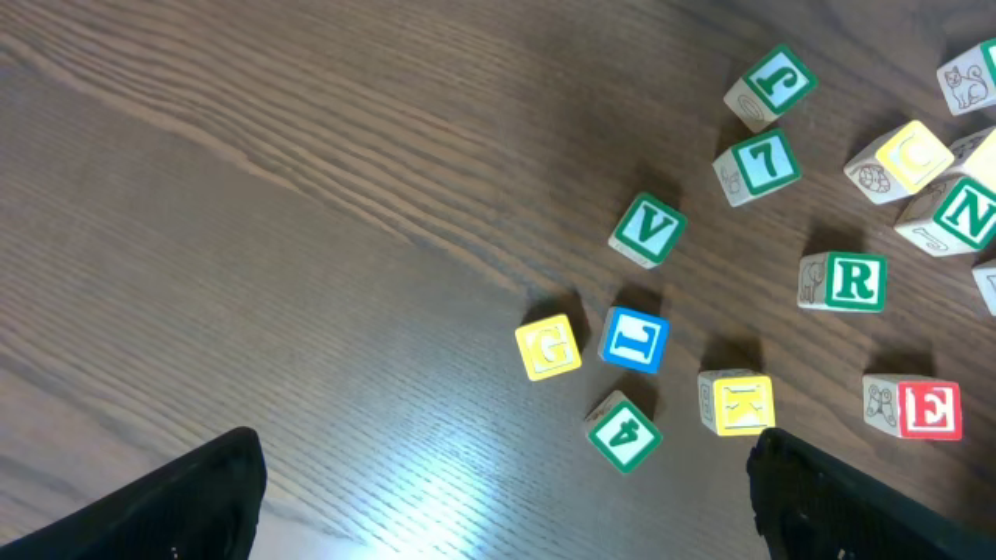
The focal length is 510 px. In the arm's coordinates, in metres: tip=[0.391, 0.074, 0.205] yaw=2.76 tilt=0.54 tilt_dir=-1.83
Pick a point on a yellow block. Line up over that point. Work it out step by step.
Yellow block: pixel (545, 336)
Going straight down, the gripper lands at: (522, 368)
Gap right in the picture ≈ 0.011 m
Gap up in the picture ≈ 0.017 m
Picture right, in the arm's axes = (cos(yaw), sin(yaw)) = (cos(2.76), sin(2.76)) = (-0.928, 0.372)
Picture up, in the arm's axes = (-sin(yaw), cos(yaw)) = (-0.372, -0.928)
Move = gap right × picture right + gap up × picture up = 0.011 × (-0.928, 0.372) + 0.017 × (-0.372, -0.928) = (-0.017, -0.012) m
New position = tip + move = (0.391, 0.074) + (-0.017, -0.012) = (0.374, 0.062) m
Distance to move = √((-0.017)² + (-0.012)²) = 0.021 m
Lined up already (within 0.02 m)? 0.021 ≥ 0.02, so no
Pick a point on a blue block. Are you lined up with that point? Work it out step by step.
Blue block: pixel (634, 336)
Going straight down, the gripper lands at: (522, 368)
Gap right in the picture ≈ 0.059 m
Gap up in the picture ≈ 0.018 m
Picture right, in the arm's axes = (cos(yaw), sin(yaw)) = (cos(2.76), sin(2.76)) = (-0.928, 0.372)
Picture up, in the arm's axes = (-sin(yaw), cos(yaw)) = (-0.372, -0.928)
Move = gap right × picture right + gap up × picture up = 0.059 × (-0.928, 0.372) + 0.018 × (-0.372, -0.928) = (-0.061, 0.005) m
New position = tip + move = (0.391, 0.074) + (-0.061, 0.005) = (0.330, 0.079) m
Distance to move = √((-0.061)² + 0.005²) = 0.061 m
Lined up (within 0.02 m)? 0.061 ≥ 0.02, so no
